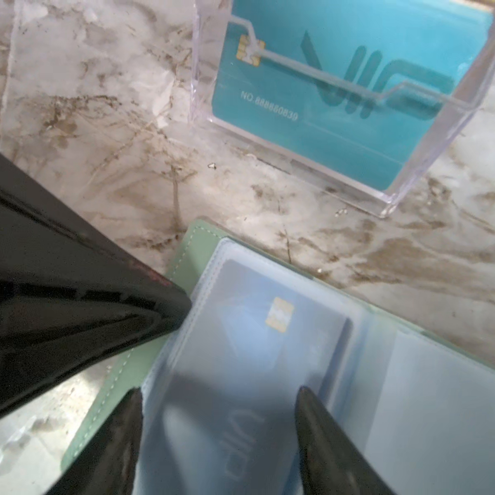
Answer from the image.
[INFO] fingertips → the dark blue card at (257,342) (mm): 24
